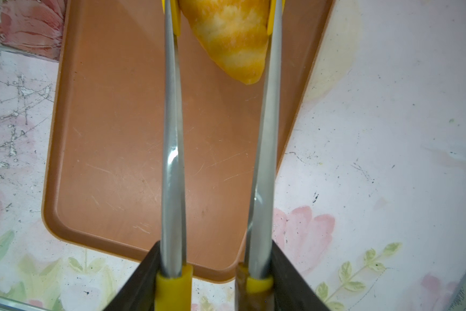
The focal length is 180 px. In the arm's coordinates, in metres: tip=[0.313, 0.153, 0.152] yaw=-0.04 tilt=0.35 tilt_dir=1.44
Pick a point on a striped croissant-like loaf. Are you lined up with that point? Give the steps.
Striped croissant-like loaf: at (226, 15)
Where the gripper would land: (210, 176)
Error right in the image: about 0.006 m
Error up in the image: about 0.114 m
Image right, in the arm's axes = (cos(yaw), sin(yaw)) = (cos(-0.04), sin(-0.04)) = (0.999, -0.040)
Image up, in the arm's axes = (-sin(yaw), cos(yaw)) = (0.040, 0.999)
Move = error right * image right + error up * image up = 0.006 * (0.999, -0.040) + 0.114 * (0.040, 0.999) = (0.011, 0.114) m
Goal = tip + move = (0.313, 0.153) + (0.011, 0.114) = (0.324, 0.267) m
Length of the move = sqrt(0.011^2 + 0.114^2) = 0.115 m
Lined up (within 0.02 m)? 0.115 >= 0.02, so no
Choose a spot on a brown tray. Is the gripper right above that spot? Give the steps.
Brown tray: at (101, 207)
Where the gripper would land: (210, 176)
Error right in the image: about -0.142 m
Error up in the image: about -0.042 m
Image right, in the arm's axes = (cos(yaw), sin(yaw)) = (cos(-0.04), sin(-0.04)) = (0.999, -0.040)
Image up, in the arm's axes = (-sin(yaw), cos(yaw)) = (0.040, 0.999)
Move = error right * image right + error up * image up = -0.142 * (0.999, -0.040) + (-0.042) * (0.040, 0.999) = (-0.144, -0.036) m
Goal = tip + move = (0.313, 0.153) + (-0.144, -0.036) = (0.169, 0.117) m
Length of the move = sqrt((-0.144)^2 + (-0.036)^2) = 0.148 m
Lined up (within 0.02 m)? 0.148 >= 0.02, so no
